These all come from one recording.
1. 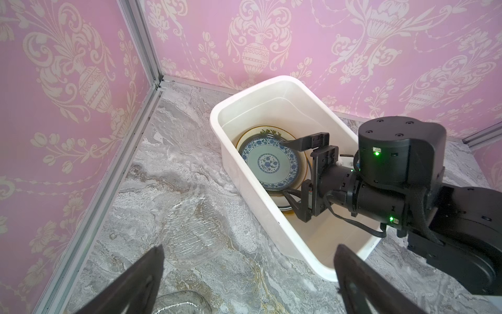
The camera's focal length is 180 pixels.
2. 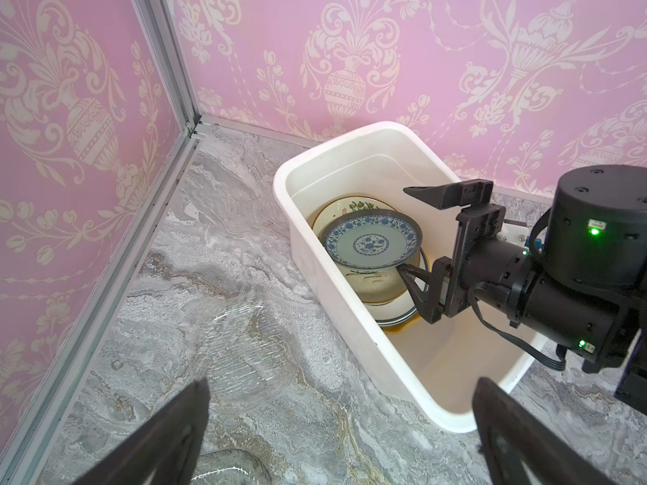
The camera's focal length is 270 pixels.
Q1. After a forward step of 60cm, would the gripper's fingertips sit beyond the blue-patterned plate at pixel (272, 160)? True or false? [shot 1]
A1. true

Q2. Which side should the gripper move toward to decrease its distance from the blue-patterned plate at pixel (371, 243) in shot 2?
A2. right

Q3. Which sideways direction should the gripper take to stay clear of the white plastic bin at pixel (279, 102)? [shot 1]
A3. left

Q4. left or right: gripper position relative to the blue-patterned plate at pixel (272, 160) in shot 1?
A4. left

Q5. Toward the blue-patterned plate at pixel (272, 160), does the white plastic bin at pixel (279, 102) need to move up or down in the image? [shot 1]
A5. down

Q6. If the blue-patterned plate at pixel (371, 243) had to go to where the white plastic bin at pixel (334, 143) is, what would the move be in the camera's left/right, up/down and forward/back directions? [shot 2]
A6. left by 5.9cm, then up by 12.9cm, then back by 7.7cm

